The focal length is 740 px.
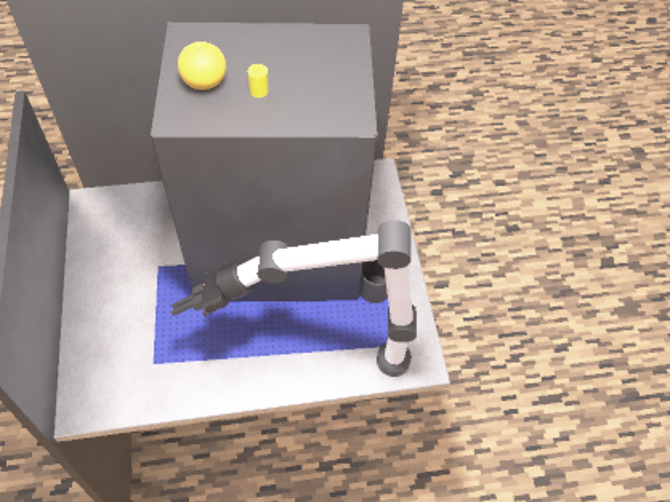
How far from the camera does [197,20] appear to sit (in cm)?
167.3

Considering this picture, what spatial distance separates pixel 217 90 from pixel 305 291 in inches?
22.20

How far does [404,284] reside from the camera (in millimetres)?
1337

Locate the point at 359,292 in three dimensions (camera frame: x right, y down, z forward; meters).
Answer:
(0.059, 0.098, 1.747)

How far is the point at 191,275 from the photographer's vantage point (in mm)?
1625

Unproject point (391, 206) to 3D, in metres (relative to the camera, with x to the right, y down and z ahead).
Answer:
(0.147, -0.116, 1.897)

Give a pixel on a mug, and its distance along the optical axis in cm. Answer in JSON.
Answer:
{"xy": [375, 276], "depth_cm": 177.7}

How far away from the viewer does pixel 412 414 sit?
2.467 meters

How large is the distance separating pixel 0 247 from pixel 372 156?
719mm

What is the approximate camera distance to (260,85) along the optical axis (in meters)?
1.274

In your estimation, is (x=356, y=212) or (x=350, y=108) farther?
(x=356, y=212)

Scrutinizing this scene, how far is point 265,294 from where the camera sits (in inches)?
67.18

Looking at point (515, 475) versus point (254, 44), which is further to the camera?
point (515, 475)

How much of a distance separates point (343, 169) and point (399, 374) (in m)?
0.536

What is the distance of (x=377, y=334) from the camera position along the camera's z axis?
1.699 metres

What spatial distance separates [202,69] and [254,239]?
39.5 cm

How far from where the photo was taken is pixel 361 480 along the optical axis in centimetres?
234.7

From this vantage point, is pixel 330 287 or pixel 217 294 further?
pixel 330 287
